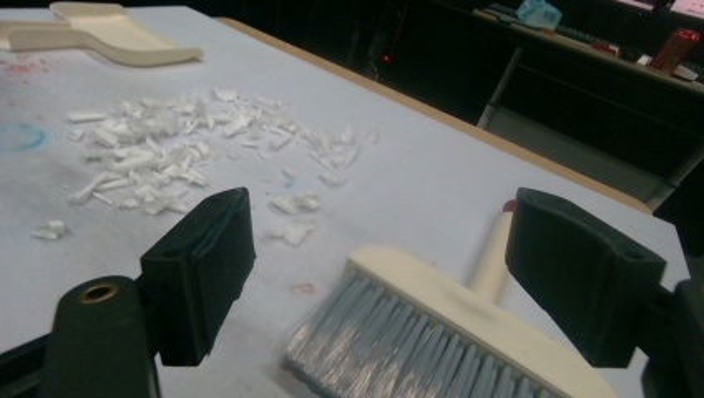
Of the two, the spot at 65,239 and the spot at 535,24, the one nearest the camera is the spot at 65,239.
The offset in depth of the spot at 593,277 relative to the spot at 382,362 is -0.11 metres.
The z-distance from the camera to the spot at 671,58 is 1.05 metres.
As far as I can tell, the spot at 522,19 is 1.17 metres from the camera.
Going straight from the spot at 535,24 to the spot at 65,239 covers 1.36 metres.
